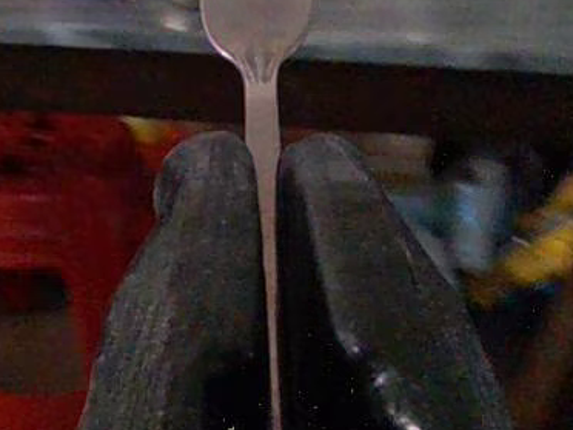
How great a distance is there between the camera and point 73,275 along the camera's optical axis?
801 millimetres

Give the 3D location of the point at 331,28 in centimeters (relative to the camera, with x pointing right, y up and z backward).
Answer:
(3.8, 15.8, -52.3)

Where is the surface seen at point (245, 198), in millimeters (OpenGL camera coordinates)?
(-5, 2, -77)

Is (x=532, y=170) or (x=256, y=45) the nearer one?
(x=256, y=45)

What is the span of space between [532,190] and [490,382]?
1049mm

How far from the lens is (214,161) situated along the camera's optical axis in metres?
0.086

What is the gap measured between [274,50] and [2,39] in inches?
18.00

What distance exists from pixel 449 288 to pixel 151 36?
467 mm

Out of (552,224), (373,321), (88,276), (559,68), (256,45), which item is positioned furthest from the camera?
(552,224)

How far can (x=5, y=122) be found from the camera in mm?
870

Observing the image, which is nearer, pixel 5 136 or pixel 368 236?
pixel 368 236

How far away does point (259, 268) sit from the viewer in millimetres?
68

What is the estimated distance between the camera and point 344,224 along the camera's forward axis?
0.073 m

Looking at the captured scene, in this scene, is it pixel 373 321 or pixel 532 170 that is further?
pixel 532 170

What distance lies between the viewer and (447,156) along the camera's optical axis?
1.149 meters

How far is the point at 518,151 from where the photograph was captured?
3.632 ft

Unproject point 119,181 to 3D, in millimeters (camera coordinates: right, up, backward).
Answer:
(-224, 45, -818)

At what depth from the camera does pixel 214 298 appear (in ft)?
0.204

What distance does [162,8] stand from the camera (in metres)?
0.550

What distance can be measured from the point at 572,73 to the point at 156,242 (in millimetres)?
519

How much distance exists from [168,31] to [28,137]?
442 millimetres

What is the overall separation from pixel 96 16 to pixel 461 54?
307 mm

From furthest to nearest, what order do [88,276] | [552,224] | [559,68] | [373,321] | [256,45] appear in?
[552,224]
[88,276]
[559,68]
[256,45]
[373,321]
